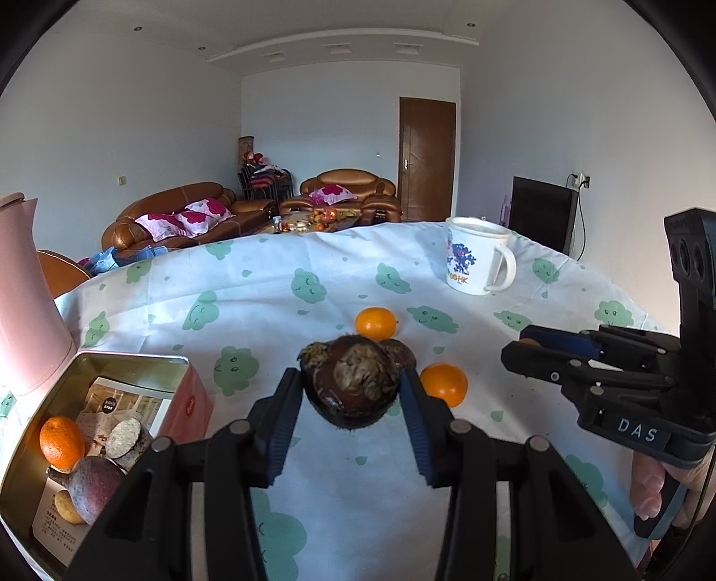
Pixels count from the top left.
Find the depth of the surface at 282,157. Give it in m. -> about 3.842 m
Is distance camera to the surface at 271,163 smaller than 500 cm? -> yes
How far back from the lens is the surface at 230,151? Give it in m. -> about 3.495 m
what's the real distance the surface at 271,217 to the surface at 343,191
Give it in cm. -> about 97.5 cm
